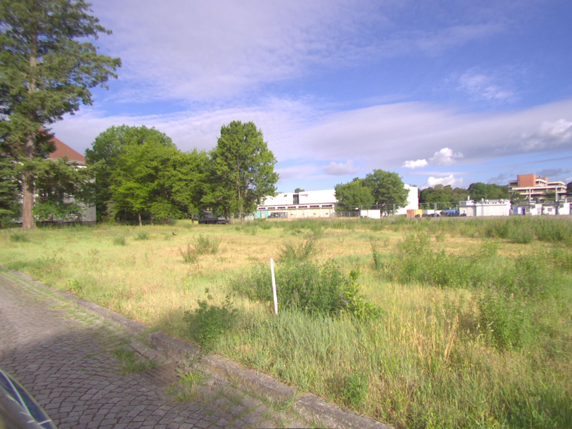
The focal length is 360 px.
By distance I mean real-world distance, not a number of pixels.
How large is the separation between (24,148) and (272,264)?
3938cm

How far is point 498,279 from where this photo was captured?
622 centimetres

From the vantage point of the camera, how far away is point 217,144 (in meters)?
41.2

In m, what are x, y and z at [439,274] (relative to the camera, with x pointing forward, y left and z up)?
(6.31, -2.75, -1.05)

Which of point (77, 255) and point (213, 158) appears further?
point (213, 158)

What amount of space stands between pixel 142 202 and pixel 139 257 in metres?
40.5

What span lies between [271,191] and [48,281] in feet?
98.5

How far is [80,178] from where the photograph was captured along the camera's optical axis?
3465 cm

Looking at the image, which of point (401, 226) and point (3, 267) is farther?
point (401, 226)

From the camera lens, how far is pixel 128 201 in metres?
46.9

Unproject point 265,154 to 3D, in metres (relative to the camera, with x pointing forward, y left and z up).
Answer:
(38.02, 2.19, 6.15)

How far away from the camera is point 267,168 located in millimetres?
37887

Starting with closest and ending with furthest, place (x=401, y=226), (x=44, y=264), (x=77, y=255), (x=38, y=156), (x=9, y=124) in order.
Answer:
(x=44, y=264) → (x=77, y=255) → (x=401, y=226) → (x=9, y=124) → (x=38, y=156)

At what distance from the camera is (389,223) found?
27.8 metres

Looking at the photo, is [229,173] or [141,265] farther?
[229,173]

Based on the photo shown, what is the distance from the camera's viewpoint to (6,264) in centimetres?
1141

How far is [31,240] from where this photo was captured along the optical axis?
22.3m

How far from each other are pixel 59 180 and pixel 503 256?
3846 centimetres

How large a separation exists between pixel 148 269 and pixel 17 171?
33749 mm

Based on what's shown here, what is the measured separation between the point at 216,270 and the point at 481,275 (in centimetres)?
608

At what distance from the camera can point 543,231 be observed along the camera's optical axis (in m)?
13.4

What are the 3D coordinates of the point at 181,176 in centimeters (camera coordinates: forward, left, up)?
(4535, 1313, 472)

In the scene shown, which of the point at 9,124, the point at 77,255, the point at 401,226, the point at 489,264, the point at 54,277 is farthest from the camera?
the point at 9,124
